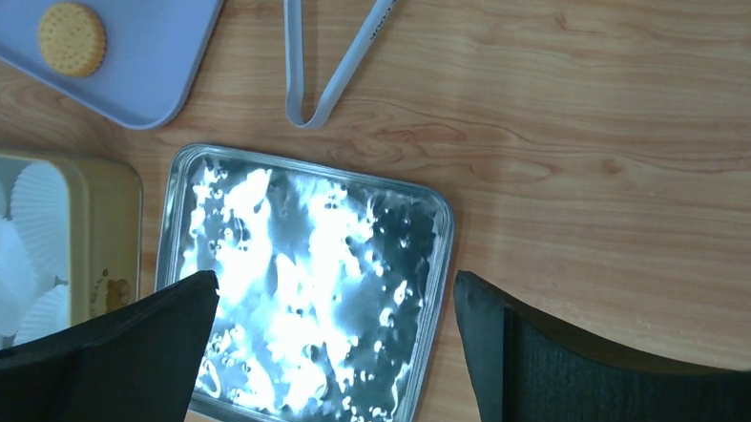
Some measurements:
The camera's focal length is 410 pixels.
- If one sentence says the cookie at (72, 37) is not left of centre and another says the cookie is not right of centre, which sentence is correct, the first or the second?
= the second
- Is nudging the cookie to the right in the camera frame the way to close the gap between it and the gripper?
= yes
